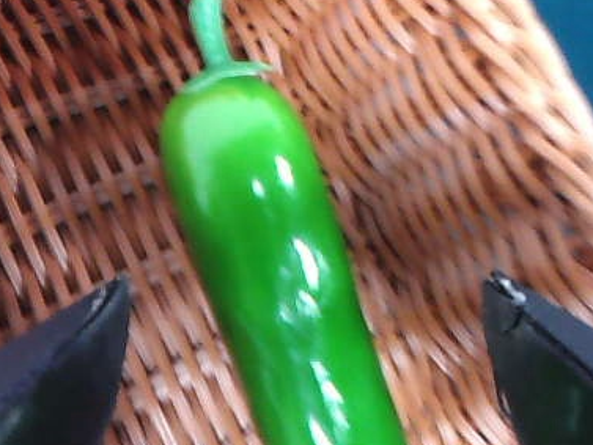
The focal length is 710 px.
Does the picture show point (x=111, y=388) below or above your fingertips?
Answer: below
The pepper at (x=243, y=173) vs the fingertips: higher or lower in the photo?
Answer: higher
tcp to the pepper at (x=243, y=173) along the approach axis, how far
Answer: about 1.7 cm
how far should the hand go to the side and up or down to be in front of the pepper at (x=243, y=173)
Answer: 1.3 cm to the left, then 1.8 cm up
